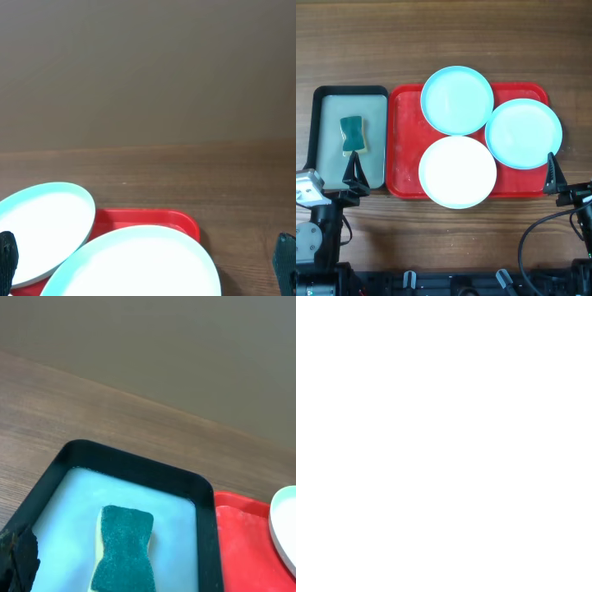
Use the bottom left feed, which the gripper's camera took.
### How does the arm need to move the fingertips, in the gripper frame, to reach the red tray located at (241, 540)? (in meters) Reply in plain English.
The three-part move needed to put the fingertips on the red tray located at (241, 540) is 0.081 meters right, 0.194 meters down and 0.183 meters forward.

